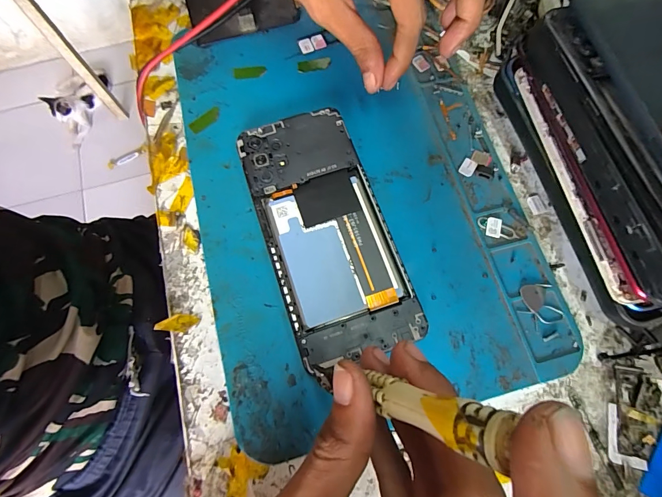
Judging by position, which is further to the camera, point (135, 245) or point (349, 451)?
point (135, 245)

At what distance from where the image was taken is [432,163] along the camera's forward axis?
0.785 ft

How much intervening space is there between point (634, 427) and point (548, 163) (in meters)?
0.150

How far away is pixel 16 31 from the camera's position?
4.236ft

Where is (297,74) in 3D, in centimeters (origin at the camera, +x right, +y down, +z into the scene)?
(-2.5, -12.6, 26.0)

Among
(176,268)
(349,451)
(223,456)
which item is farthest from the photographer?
(176,268)

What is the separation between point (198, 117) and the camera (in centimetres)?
24.7

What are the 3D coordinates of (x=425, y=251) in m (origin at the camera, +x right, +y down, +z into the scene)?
(0.058, 0.002, 0.220)

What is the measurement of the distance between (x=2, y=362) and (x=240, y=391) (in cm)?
22.5

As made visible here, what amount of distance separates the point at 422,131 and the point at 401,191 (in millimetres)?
47

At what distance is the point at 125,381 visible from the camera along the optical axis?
37.1 centimetres

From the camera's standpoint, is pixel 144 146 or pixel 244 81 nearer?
pixel 244 81

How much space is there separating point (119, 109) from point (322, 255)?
4.501 ft

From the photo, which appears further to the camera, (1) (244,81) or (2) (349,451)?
(1) (244,81)

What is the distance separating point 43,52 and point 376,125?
5.732 ft

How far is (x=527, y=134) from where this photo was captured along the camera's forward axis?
0.220 meters

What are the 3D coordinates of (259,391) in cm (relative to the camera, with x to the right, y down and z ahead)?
(-3.9, 7.8, 19.4)

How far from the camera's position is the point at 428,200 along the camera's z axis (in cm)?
23.0

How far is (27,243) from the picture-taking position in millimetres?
342

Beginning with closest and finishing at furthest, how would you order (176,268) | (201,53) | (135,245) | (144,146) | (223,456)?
(223,456) < (176,268) < (201,53) < (135,245) < (144,146)

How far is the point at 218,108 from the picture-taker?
24.8 cm

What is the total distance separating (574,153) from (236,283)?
19.9cm

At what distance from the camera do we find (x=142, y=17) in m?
0.276
